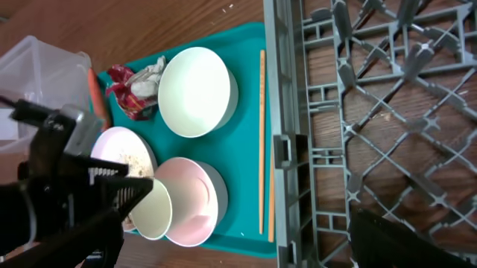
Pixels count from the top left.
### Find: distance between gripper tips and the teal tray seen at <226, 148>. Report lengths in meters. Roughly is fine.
~0.25 meters

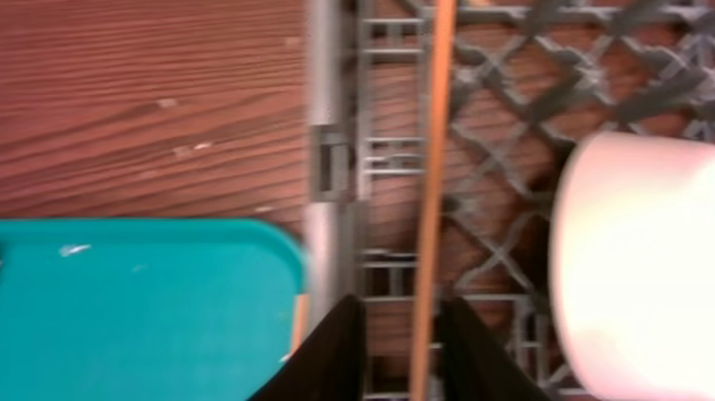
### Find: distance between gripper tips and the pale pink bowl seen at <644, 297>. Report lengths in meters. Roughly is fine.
~0.10 meters

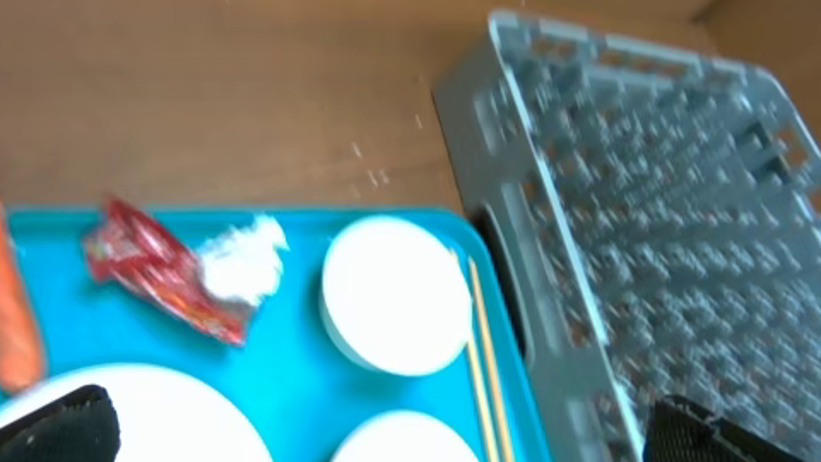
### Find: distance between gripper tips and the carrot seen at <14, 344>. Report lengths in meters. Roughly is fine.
~0.31 meters

